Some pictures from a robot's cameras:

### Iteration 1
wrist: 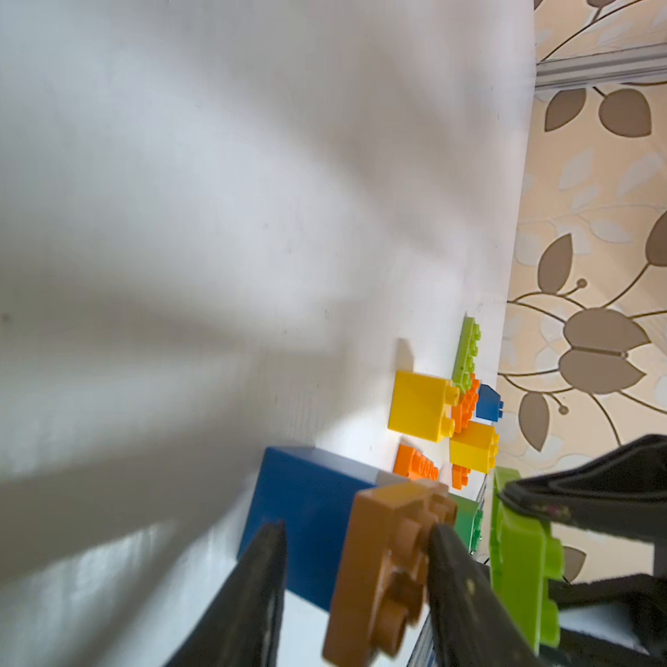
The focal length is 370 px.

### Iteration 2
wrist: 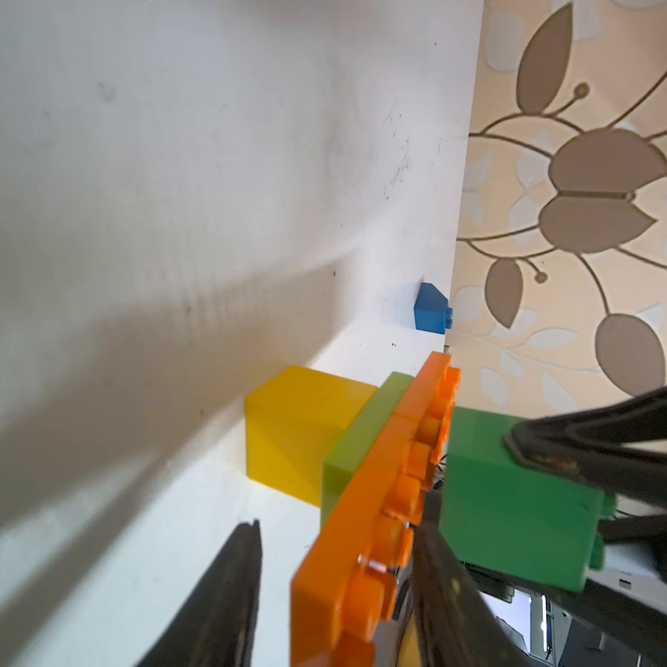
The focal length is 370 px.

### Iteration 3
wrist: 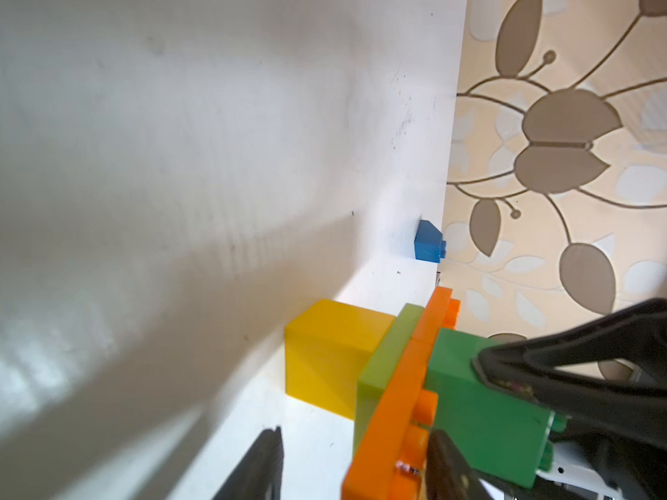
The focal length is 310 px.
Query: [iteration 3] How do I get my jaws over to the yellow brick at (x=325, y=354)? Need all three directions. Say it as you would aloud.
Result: One centimetre left; one centimetre up; three centimetres forward
